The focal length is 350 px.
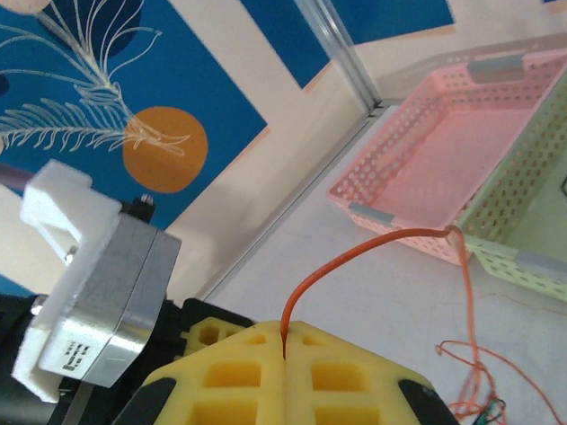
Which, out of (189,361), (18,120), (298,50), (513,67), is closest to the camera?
(189,361)

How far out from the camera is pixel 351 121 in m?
0.849

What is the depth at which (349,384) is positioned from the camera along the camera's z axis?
0.236ft

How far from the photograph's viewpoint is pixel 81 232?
0.344 ft

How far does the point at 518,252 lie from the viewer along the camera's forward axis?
0.983 ft

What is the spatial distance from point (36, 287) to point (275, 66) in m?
0.617

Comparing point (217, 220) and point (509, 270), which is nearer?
point (509, 270)

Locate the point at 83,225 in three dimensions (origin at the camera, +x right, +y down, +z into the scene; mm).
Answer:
(-61, 4, 107)

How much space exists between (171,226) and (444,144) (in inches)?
20.60

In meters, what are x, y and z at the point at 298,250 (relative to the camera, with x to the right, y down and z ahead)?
(0.027, 0.066, 0.619)

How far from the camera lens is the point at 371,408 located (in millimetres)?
58

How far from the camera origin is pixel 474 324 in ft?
1.187

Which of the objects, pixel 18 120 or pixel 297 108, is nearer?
pixel 18 120

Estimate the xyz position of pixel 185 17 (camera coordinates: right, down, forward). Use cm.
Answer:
(-17.5, -34.8, 62.5)

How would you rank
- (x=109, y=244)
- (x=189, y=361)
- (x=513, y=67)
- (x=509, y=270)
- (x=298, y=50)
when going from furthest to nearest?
(x=298, y=50)
(x=513, y=67)
(x=509, y=270)
(x=109, y=244)
(x=189, y=361)

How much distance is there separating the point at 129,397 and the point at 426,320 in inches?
13.56

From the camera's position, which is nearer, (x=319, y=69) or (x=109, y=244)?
(x=109, y=244)

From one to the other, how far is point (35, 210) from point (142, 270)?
4.7 cm

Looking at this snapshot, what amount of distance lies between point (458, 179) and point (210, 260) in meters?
0.511

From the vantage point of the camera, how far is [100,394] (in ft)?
0.425

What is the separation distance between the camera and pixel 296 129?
786 mm

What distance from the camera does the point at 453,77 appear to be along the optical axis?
0.557m

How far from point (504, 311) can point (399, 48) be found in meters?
0.518
